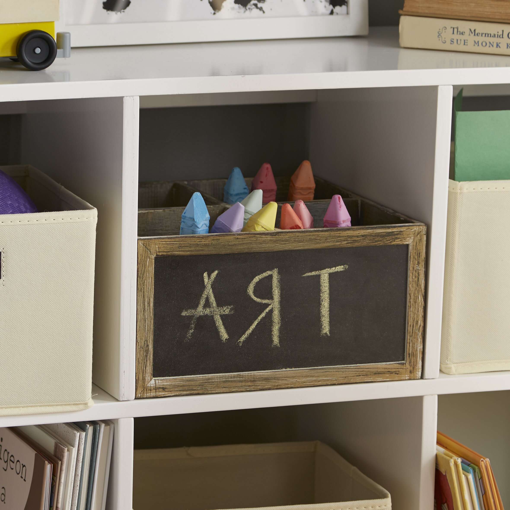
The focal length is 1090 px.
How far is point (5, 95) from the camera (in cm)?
92.3
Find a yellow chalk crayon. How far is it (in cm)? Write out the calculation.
Location: (262, 219)
Edge pixels: (243, 231), (277, 206)
Apparent span = √((277 - 243)² + (231 - 206)²) = 42 px
Real span ≈ 4.0 cm
Depth = focal length × real span / apparent span = 1090 × 4.0 / 42 = 103.8 cm
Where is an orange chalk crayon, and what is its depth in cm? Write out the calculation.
Location: (302, 183)
Edge pixels: (299, 199), (307, 159)
Apparent span = √((307 - 299)² + (199 - 159)²) = 41 px
Real span ≈ 4.4 cm
Depth = focal length × real span / apparent span = 1090 × 4.4 / 41 = 117.0 cm
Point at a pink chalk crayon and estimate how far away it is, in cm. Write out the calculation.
Location: (265, 183)
Edge pixels: (262, 164), (268, 201)
Apparent span = √((268 - 262)² + (201 - 164)²) = 37 px
Real span ≈ 4.0 cm
Depth = focal length × real span / apparent span = 1090 × 4.0 / 37 = 117.8 cm
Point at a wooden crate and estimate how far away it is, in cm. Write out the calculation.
Location: (278, 306)
Edge pixels: (137, 316), (423, 289)
Apparent span = √((423 - 137)² + (316 - 289)²) = 287 px
Real span ≈ 27.0 cm
Depth = focal length × real span / apparent span = 1090 × 27.0 / 287 = 102.5 cm
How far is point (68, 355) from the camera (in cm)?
98.8
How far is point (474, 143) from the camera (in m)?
1.059
